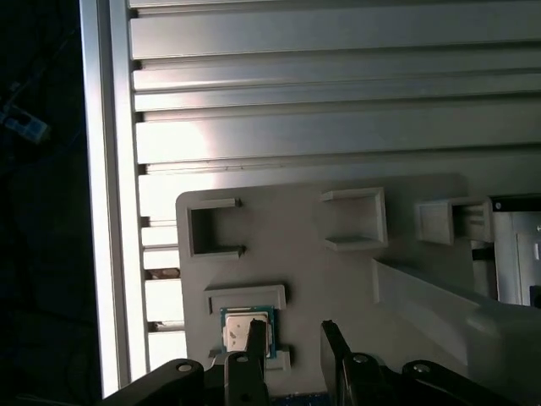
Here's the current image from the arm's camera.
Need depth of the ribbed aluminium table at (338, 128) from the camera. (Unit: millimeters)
roughly 255 mm
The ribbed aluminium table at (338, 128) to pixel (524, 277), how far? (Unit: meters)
roughly 0.172 m
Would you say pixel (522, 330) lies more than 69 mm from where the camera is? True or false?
true
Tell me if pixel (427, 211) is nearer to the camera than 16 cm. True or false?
false
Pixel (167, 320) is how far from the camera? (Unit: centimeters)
roughly 25.4 cm
